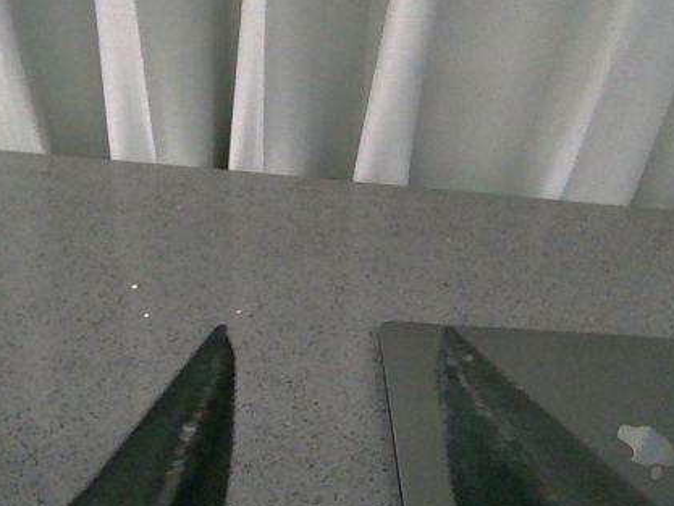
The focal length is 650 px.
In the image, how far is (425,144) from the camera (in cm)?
66.9

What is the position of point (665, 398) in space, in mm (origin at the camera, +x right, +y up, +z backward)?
(215, -95, -455)

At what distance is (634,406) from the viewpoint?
446mm

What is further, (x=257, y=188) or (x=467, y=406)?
(x=257, y=188)

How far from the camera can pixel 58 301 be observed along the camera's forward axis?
47.1 centimetres

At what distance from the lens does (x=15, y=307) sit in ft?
1.512

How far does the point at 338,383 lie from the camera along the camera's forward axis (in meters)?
0.440

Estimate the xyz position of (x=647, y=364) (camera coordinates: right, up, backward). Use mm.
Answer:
(216, -77, -481)

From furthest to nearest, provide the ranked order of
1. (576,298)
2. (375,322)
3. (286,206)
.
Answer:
(286,206), (576,298), (375,322)

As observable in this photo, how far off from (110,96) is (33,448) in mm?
364

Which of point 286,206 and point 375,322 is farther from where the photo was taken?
point 286,206

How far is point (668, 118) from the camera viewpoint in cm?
65.7

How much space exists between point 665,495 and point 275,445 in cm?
22.3

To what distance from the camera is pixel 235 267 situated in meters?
0.529

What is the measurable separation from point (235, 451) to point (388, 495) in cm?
9.1

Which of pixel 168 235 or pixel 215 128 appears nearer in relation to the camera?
pixel 168 235

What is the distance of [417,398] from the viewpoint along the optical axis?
1.409 ft

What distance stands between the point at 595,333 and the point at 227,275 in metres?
0.282

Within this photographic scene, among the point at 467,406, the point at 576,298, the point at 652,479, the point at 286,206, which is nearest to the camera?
the point at 467,406

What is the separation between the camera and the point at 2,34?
57.3 cm

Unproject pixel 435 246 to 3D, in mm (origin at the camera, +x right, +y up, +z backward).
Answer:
(87, 7, -590)

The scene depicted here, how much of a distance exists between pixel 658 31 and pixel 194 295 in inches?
18.24

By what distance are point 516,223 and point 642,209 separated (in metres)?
0.152
